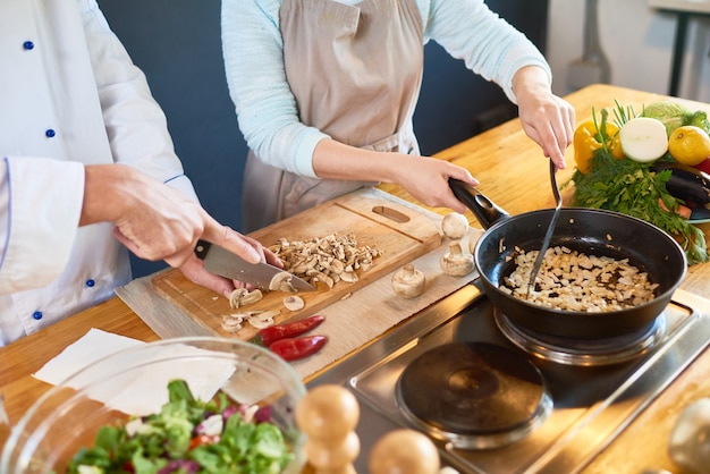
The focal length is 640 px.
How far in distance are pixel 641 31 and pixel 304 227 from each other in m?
2.47

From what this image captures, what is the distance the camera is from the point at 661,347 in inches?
36.3

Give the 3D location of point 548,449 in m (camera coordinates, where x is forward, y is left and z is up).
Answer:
(0.76, -0.23, -0.25)

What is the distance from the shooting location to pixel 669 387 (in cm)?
86

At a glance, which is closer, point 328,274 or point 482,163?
point 328,274

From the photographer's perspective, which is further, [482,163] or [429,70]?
[429,70]

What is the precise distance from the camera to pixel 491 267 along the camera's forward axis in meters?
1.09

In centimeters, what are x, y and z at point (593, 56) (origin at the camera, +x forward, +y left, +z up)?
(330, -122, 93)

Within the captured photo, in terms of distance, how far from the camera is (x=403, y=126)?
164cm

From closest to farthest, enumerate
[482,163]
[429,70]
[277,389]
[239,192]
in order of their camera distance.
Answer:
[277,389] → [482,163] → [239,192] → [429,70]

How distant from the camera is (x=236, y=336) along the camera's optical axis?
1.04 m

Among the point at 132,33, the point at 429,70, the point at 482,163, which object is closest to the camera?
the point at 482,163

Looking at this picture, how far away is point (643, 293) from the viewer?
990 mm

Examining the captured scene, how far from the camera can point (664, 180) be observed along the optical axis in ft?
4.14

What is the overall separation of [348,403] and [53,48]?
99cm

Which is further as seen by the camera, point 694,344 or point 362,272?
point 362,272

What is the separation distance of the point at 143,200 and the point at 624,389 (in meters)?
0.70

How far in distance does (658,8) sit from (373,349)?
2722 millimetres

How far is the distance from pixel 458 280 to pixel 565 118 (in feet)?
1.60

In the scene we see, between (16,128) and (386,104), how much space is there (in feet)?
2.60

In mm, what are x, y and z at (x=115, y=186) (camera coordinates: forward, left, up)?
(889, 331, 70)

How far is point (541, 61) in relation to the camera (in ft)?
5.13

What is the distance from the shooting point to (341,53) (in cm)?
144
